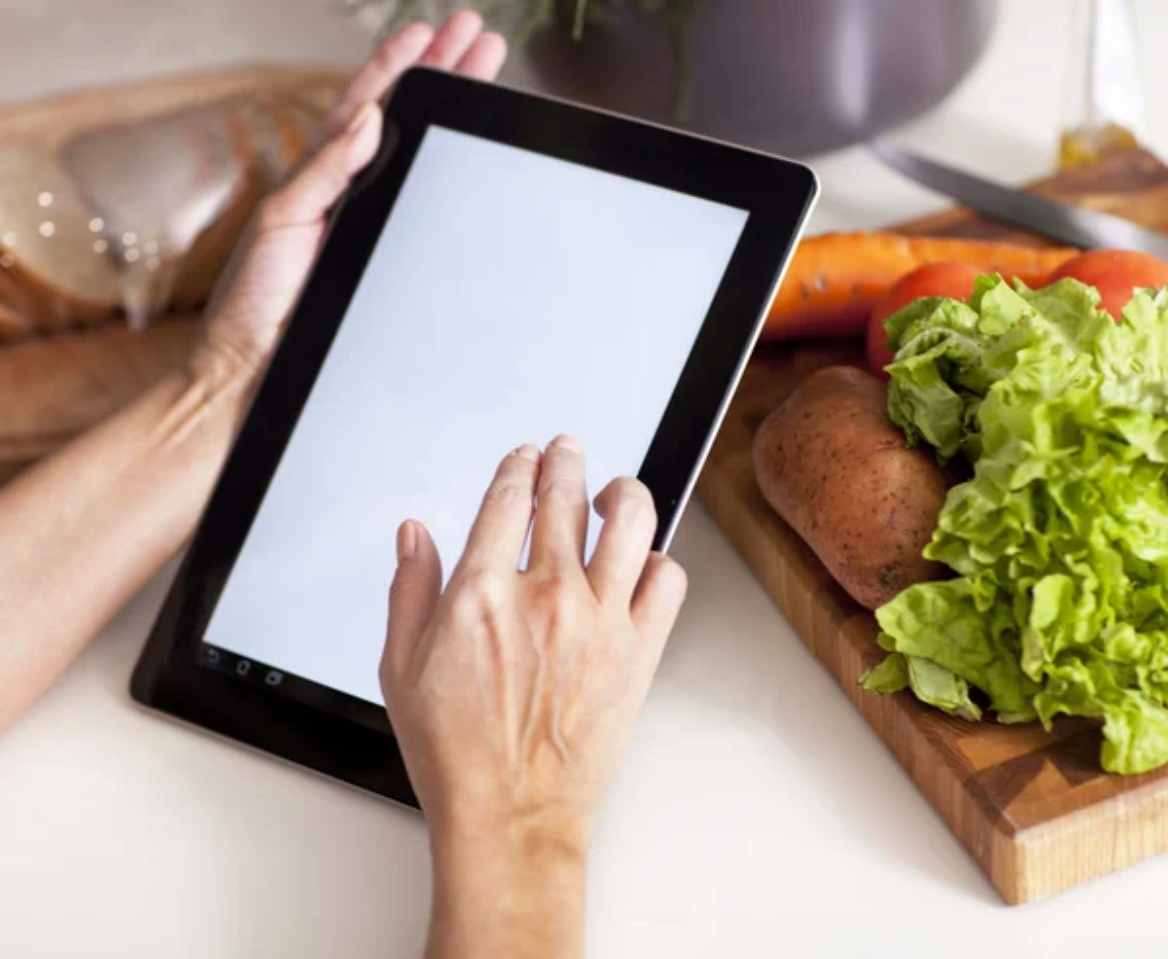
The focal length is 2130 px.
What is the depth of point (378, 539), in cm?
87.6
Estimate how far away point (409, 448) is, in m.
0.89
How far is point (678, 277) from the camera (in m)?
0.87
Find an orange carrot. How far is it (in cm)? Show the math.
Pixel: (873, 269)
Edges: (775, 300), (1071, 249)
Apparent span = √((1071 − 775)² + (300 − 249)²) = 300 px
Actual span ≈ 13.9 cm
Depth = focal length × actual span ÷ apparent span = 2130 × 13.9 ÷ 300 = 98.7 cm
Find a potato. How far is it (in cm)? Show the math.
Pixel: (851, 483)
Edges: (801, 384), (906, 586)
Apparent span = √((906 − 801)² + (586 − 384)²) = 228 px
Actual span ≈ 9.0 cm
Depth = focal length × actual span ÷ apparent span = 2130 × 9.0 ÷ 228 = 84.1 cm
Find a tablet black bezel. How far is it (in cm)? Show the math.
Pixel: (318, 325)
Edges: (172, 710), (680, 133)
Apparent span = √((680 − 172)² + (710 − 133)²) = 769 px
Actual span ≈ 32.0 cm
Depth = focal length × actual span ÷ apparent span = 2130 × 32.0 ÷ 769 = 88.6 cm
